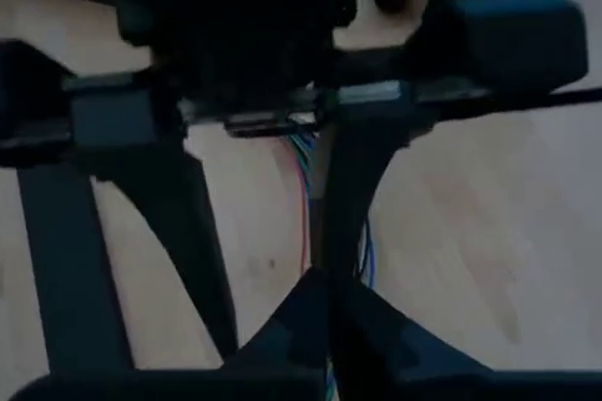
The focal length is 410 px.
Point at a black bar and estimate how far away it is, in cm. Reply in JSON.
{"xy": [87, 345], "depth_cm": 27.2}
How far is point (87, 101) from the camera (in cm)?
11.1
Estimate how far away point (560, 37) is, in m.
0.105
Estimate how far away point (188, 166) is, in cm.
11.8
